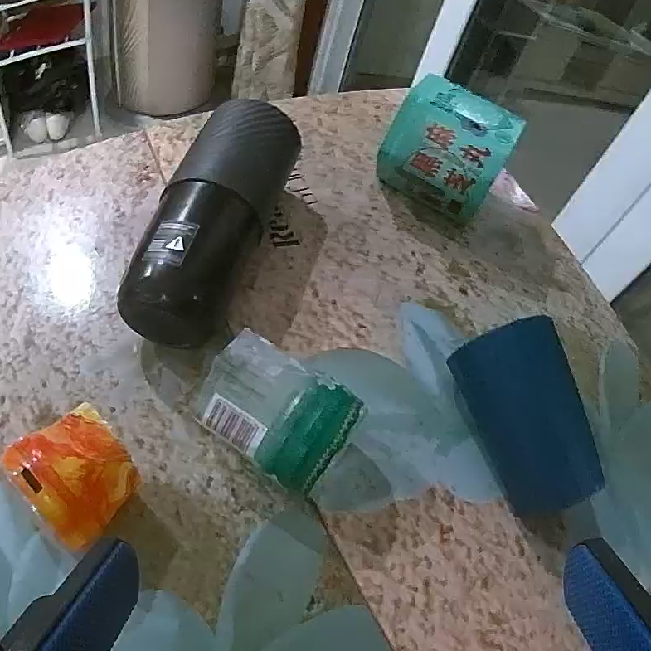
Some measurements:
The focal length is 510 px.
Question: If a card slides sideways across the lens and the orange packet at <72, 468> is still visible after the green packet at <279, 412> is hidden, which side did the card come from, left or right?
Answer: right

Question: Which way, rightward or leftward in the camera's view, must the black cylinder at <225, 188> be slid to knock into the orange packet at <72, 468>?
Answer: leftward

